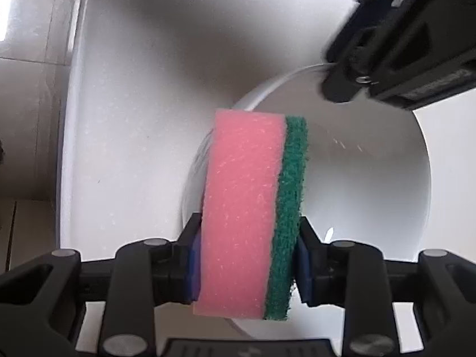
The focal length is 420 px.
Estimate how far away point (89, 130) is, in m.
0.22
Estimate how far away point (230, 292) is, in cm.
10.9
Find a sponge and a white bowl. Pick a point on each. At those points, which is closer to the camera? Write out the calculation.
Sponge: pixel (258, 151), depth ≈ 11.6 cm
White bowl: pixel (368, 162), depth ≈ 25.7 cm
Depths: 11.6 < 25.7
Closer: sponge
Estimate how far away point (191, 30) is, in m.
0.25
